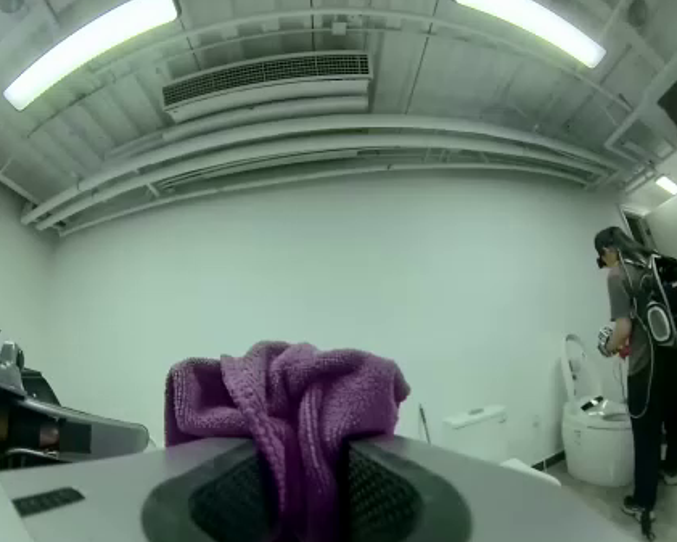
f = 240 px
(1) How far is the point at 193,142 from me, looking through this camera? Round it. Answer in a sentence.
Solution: The camera is separated from the point at 193,142 by 1.4 metres.
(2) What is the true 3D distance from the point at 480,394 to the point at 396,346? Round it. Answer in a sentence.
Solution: Going straight from the point at 480,394 to the point at 396,346 covers 0.7 metres.
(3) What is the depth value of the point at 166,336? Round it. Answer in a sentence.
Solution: The camera depth at the point at 166,336 is 1.5 metres.
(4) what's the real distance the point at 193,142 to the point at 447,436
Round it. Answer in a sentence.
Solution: A straight line from the point at 193,142 to the point at 447,436 would be 2.4 metres long.
